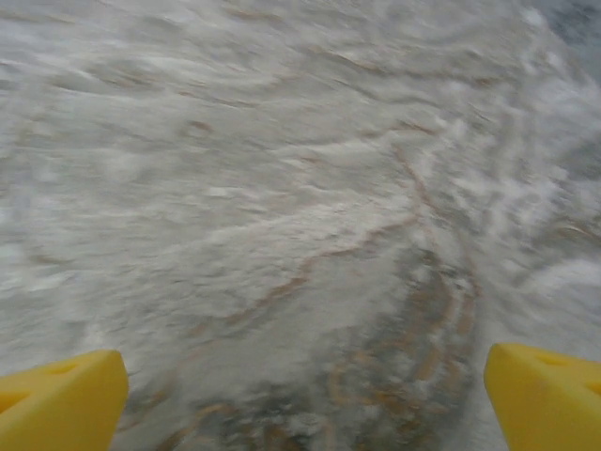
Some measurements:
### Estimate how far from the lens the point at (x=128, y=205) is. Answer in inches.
6.0

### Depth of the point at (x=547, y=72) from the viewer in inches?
8.5

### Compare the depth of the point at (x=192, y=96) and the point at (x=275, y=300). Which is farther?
point at (x=192, y=96)

